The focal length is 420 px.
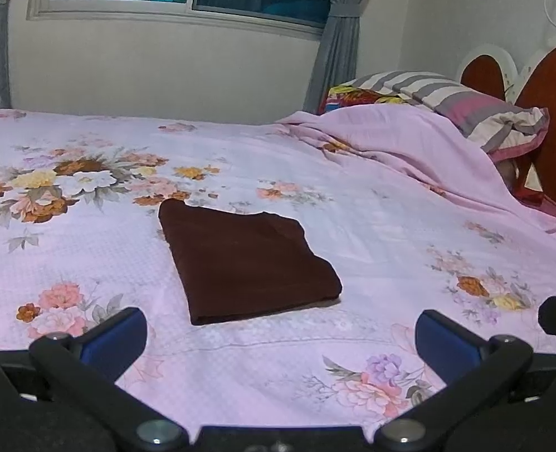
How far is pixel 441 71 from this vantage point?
1.788 meters

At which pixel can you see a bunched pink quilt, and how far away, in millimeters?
(405, 143), 1086 millimeters

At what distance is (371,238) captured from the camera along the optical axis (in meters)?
0.750

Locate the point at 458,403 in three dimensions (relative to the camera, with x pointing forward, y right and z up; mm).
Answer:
(67, 33, -33)

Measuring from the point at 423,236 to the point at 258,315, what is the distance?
0.446 metres

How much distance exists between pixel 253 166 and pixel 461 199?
55.5 cm

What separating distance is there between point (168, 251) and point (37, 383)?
53.1 centimetres

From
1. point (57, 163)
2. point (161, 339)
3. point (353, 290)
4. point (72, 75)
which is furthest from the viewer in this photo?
point (72, 75)

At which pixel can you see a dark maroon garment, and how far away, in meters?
[249,266], 0.587 meters

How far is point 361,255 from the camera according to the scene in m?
0.682

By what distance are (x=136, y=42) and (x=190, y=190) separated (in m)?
1.440

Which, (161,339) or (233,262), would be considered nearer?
(161,339)

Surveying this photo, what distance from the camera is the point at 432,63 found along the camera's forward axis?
1.872 meters

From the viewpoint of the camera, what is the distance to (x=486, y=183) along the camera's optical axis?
1.038m

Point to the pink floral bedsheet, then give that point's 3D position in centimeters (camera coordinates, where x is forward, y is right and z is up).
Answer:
(15, 260), at (49.7, -37.1, -5.1)

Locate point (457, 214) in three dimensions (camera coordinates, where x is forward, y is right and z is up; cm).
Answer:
(95.0, 44.2, 2.7)

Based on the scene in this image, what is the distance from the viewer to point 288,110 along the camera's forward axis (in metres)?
2.197

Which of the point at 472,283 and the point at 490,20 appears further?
the point at 490,20

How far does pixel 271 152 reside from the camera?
1173mm

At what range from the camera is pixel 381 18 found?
2.075 metres
